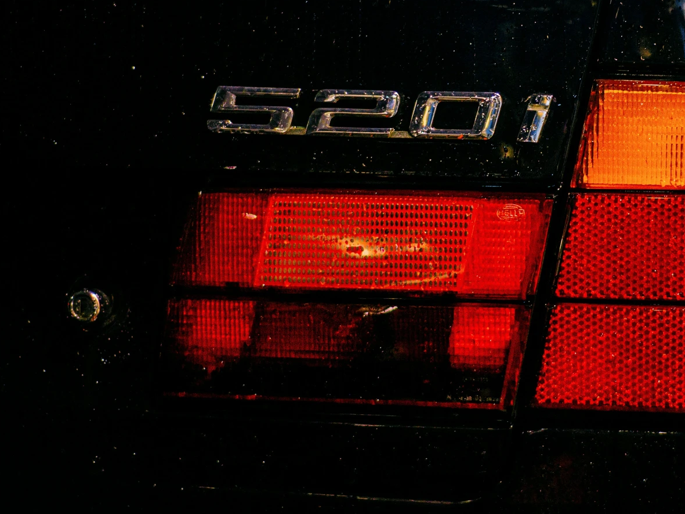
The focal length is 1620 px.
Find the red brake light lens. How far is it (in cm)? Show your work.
Position in the image: (357, 273)
Edge pixels: (169, 306), (532, 286)
Span in the image = sqrt((532 - 169)^2 + (306 - 286)^2) = 364 px
Real span ≈ 19.3 cm
Distance from the camera = focal length * real span / span in the image = 1620 * 19.3 / 364 = 85.9 cm
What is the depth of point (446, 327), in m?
0.86
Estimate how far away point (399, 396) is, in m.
0.87
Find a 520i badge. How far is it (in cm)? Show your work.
Position in the image: (368, 111)
Edge pixels: (213, 111), (545, 116)
Span in the image = sqrt((545 - 213)^2 + (116 - 111)^2) = 332 px
Real span ≈ 17.7 cm
Distance from the camera = focal length * real span / span in the image = 1620 * 17.7 / 332 = 86.4 cm
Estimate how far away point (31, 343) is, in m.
0.89
